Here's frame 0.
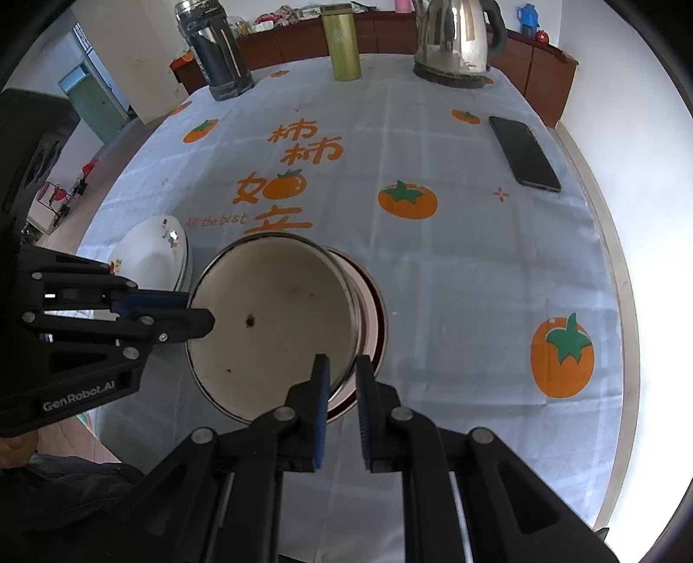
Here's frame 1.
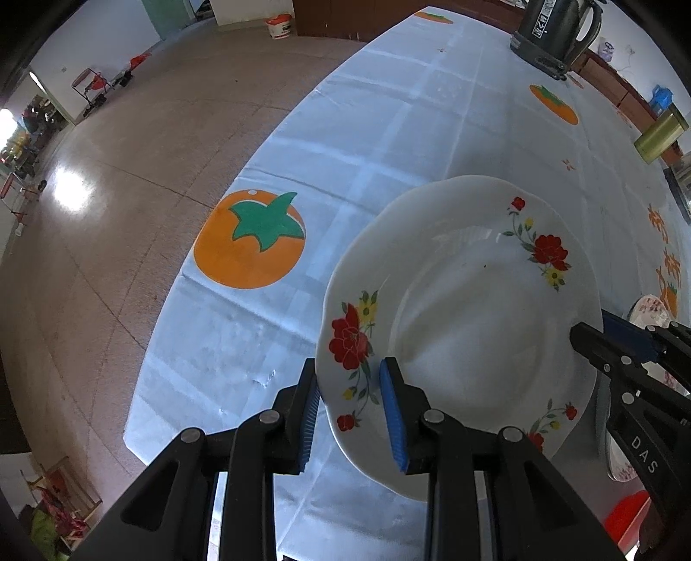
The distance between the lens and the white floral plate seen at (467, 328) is 13.6 centimeters.
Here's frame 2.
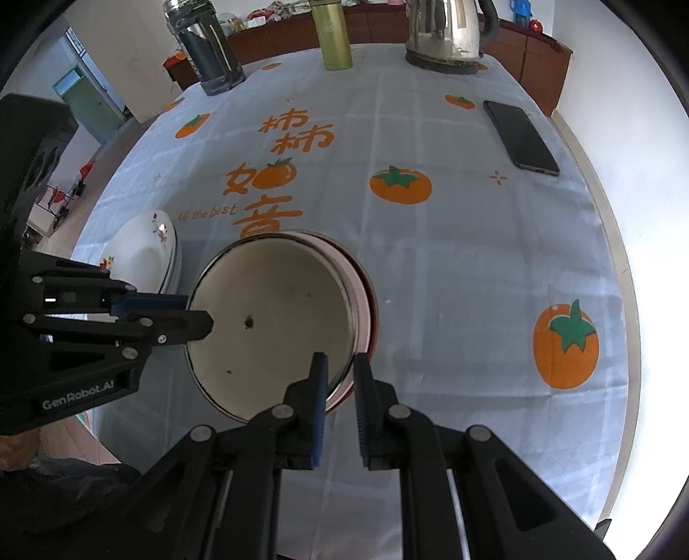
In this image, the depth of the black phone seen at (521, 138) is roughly 24.4 centimeters.
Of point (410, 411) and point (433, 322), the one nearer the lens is point (410, 411).
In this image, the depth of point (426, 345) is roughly 19.1 centimeters.
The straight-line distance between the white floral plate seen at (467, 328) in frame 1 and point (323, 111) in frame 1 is 22.2 centimeters.
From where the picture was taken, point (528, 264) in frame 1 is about 13.0 centimeters away.
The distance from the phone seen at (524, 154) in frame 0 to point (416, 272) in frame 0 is 26.3 centimeters.
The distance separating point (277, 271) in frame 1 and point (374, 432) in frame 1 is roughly 11.5 centimeters.
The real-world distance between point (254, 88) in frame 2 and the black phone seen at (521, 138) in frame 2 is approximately 52.3 centimeters.
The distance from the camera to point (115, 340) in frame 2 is 8.1 centimeters.
